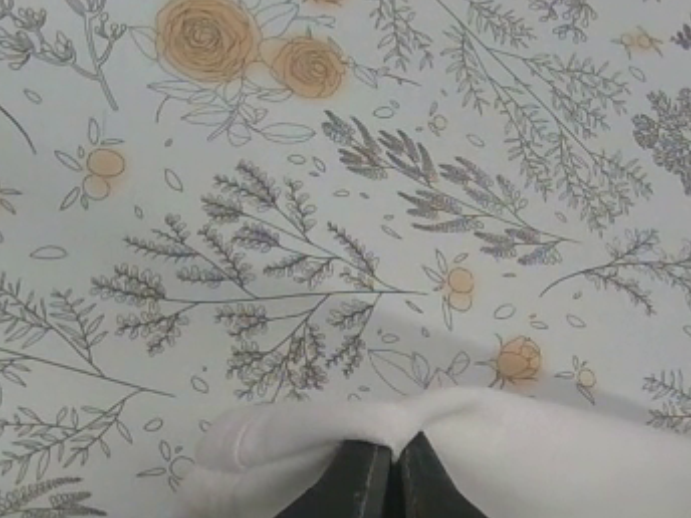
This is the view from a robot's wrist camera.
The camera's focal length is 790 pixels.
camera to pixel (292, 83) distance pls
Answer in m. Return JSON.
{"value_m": 0.321}
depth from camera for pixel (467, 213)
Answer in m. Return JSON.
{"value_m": 0.318}
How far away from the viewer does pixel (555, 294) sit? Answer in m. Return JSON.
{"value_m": 0.315}
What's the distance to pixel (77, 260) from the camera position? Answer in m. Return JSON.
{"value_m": 0.283}
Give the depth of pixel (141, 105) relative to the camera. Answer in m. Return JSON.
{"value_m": 0.306}
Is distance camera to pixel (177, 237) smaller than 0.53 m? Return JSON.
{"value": true}
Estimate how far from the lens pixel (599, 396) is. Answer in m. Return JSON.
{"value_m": 0.304}
